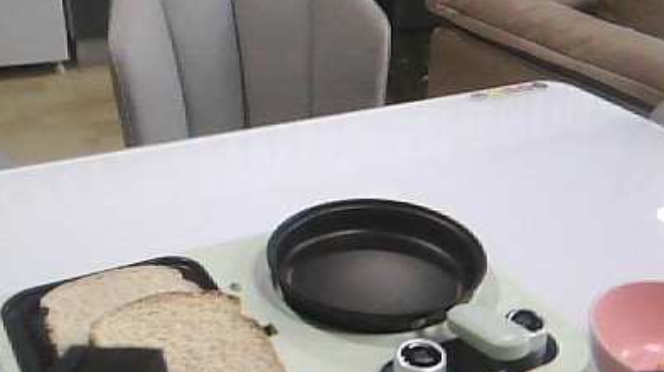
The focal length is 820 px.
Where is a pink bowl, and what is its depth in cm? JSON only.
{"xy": [646, 325], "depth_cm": 63.8}
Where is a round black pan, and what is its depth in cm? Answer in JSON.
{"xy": [361, 266], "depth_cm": 63.7}
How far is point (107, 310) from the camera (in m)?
0.540
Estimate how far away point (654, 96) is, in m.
1.516
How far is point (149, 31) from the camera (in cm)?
130.5
